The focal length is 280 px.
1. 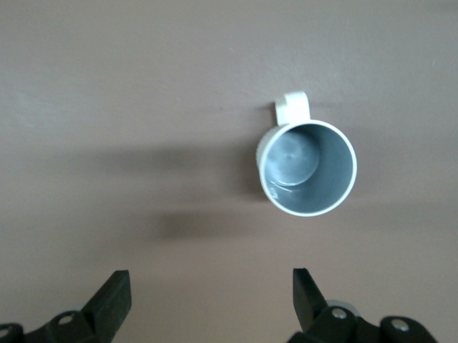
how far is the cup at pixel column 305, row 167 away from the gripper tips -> 17.8 cm.
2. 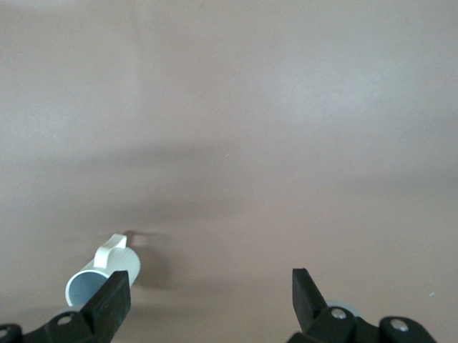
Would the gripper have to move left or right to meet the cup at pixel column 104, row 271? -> Left.
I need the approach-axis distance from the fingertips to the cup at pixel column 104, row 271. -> 22.6 cm.
